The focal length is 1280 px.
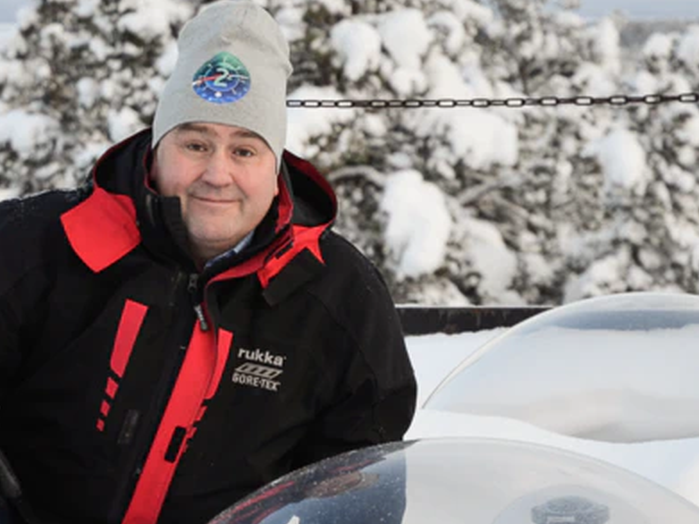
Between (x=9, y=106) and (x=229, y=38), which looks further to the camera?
(x=9, y=106)

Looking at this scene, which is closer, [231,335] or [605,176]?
[231,335]

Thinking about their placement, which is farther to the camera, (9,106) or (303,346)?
(9,106)

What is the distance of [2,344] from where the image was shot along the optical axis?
2.62m

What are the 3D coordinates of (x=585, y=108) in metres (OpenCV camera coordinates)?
(4.04, -2.64, 22.37)

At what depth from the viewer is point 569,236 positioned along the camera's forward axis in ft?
72.7

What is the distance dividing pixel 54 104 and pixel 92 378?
16.8 metres

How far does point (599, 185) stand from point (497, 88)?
2.37 meters

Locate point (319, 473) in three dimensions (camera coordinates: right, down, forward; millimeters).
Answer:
(-51, 351, 2134)

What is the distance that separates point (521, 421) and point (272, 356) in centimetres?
206

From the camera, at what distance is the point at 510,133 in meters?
17.3

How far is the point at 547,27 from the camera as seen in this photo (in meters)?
28.5

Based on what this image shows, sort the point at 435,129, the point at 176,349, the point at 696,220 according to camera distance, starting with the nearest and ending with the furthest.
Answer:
1. the point at 176,349
2. the point at 435,129
3. the point at 696,220

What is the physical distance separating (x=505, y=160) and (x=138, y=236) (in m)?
14.9

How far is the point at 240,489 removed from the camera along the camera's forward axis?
2684 mm

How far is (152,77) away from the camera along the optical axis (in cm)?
1736

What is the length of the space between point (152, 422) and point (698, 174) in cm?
2021

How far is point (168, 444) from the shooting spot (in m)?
2.60

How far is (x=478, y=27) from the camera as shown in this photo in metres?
24.5

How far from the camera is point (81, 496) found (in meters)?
2.63

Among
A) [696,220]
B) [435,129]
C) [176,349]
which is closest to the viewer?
[176,349]

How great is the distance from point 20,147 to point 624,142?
897cm

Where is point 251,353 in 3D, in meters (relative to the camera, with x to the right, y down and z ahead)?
(-0.20, 0.19, 2.65)
